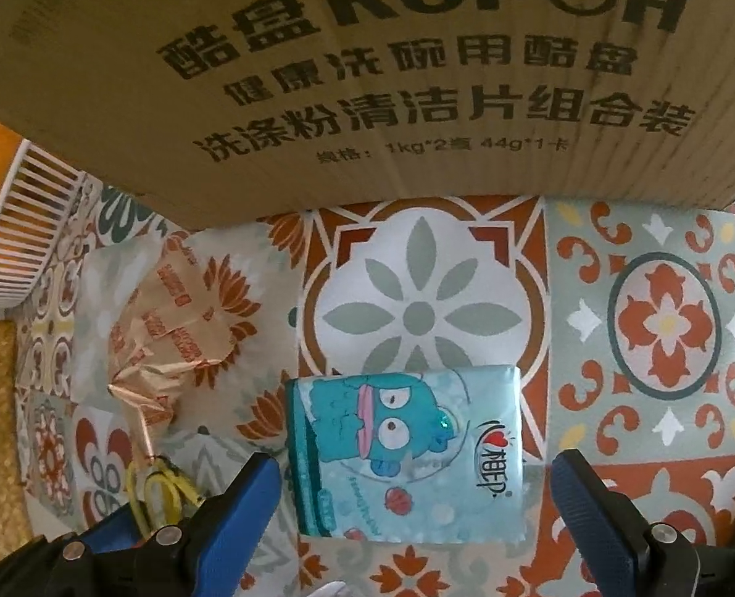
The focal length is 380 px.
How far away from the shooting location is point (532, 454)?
0.110m

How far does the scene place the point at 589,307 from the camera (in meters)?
0.114

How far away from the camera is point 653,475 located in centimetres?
9.3

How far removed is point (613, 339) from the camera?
0.358 ft

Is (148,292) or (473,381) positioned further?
(148,292)

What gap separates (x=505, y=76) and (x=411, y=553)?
0.487 feet

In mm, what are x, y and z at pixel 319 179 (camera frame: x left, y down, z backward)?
(16, -40, -123)

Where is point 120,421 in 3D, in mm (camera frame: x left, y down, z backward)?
(139, 61, -171)

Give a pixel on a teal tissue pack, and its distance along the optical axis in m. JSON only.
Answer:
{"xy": [409, 451], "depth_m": 0.096}

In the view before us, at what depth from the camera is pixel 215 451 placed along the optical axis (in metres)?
0.146

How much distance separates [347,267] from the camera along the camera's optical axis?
0.143 meters

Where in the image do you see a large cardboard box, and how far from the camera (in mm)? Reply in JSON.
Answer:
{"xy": [409, 62], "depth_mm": 69}

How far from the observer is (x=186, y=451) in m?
0.151

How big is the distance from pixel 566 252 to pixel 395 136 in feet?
0.236

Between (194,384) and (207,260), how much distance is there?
0.057 metres

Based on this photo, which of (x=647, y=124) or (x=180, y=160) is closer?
(x=647, y=124)

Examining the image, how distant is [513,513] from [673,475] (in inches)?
2.74

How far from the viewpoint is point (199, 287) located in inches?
5.78
